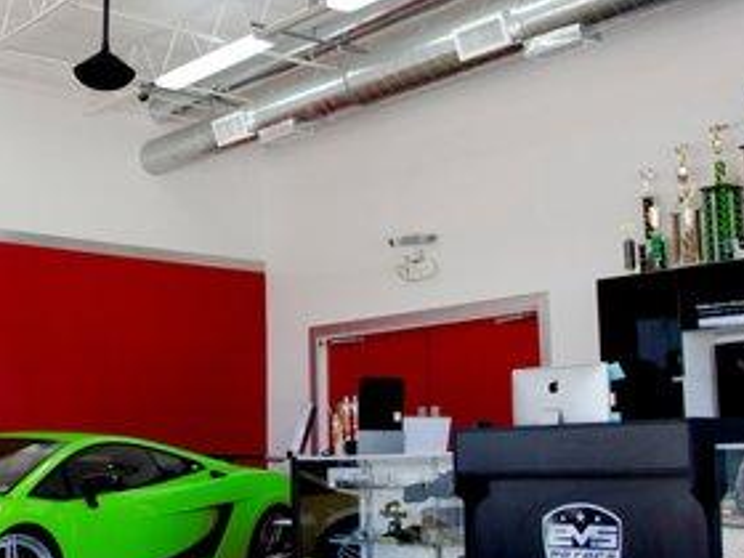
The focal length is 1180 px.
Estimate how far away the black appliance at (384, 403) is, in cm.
565.2
